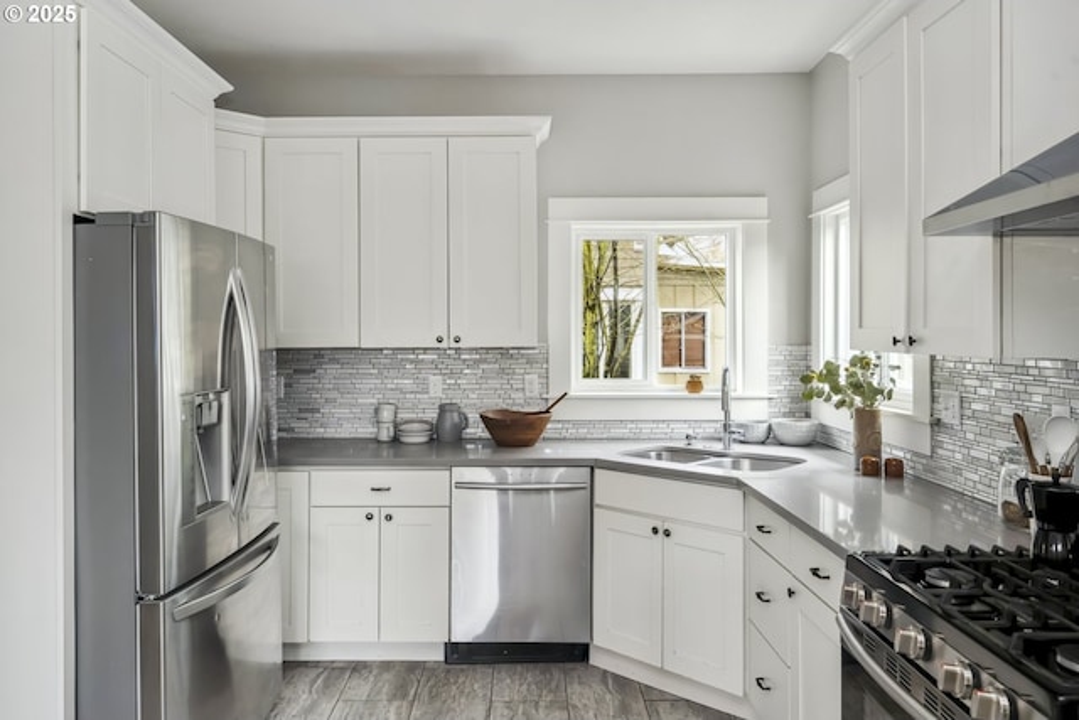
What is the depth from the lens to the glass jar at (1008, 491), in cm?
199.2
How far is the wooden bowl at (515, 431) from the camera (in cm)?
330.9
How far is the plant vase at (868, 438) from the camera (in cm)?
269.9
